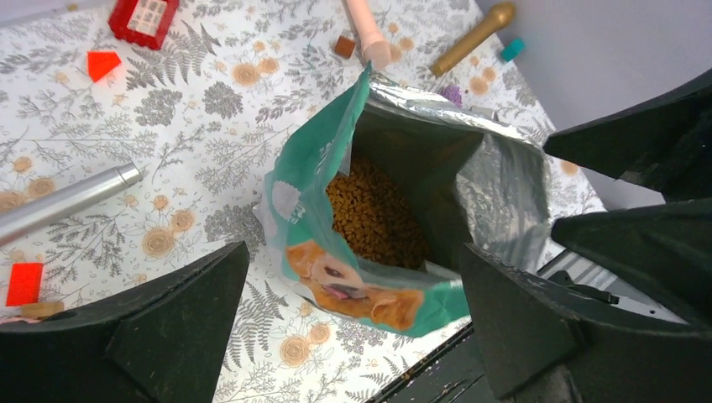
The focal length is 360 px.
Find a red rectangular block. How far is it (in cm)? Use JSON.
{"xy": [25, 276], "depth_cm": 42.9}
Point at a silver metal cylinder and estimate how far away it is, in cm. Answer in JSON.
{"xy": [45, 210], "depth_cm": 43.6}
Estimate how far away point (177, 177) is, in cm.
51.3
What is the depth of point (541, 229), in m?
0.211
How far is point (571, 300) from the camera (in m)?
0.088
